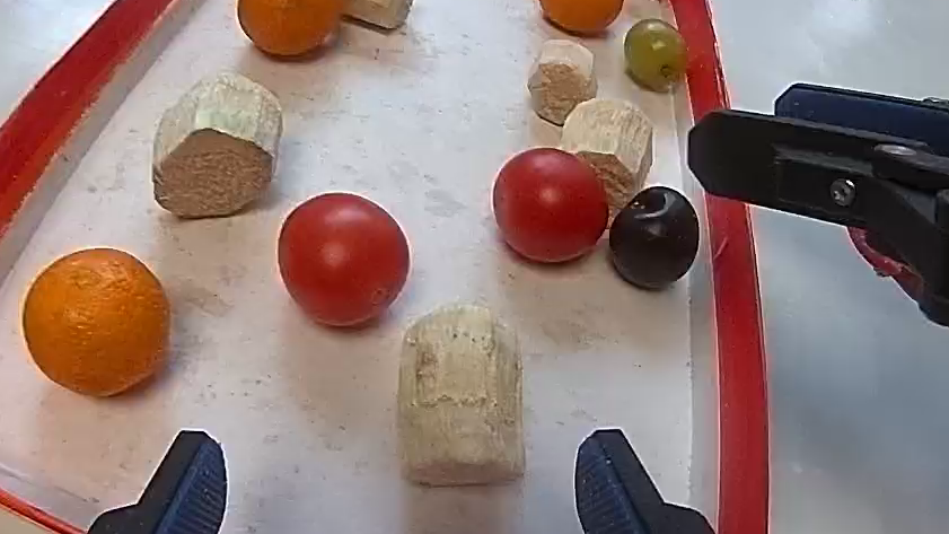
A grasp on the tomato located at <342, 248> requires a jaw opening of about 32 millimeters.
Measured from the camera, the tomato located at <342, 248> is 159 millimeters away.
